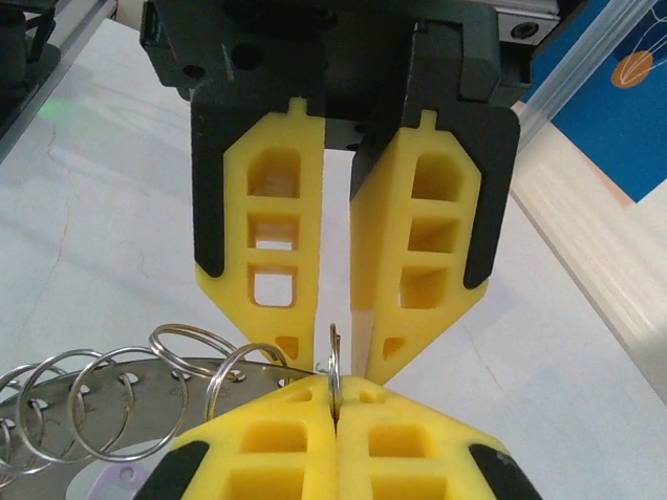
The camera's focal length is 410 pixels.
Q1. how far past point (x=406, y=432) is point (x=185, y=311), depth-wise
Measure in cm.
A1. Roughly 20.5cm.

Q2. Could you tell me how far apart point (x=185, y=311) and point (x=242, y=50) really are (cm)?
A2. Roughly 22.6cm.

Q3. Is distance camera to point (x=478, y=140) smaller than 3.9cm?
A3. No.

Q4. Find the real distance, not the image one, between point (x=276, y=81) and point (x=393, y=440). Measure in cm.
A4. Roughly 7.0cm.

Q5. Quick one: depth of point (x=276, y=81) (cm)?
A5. Roughly 8.0cm.

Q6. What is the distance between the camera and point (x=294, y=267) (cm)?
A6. Roughly 8.8cm.

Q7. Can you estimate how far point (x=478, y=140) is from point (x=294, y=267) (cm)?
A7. Roughly 4.6cm.

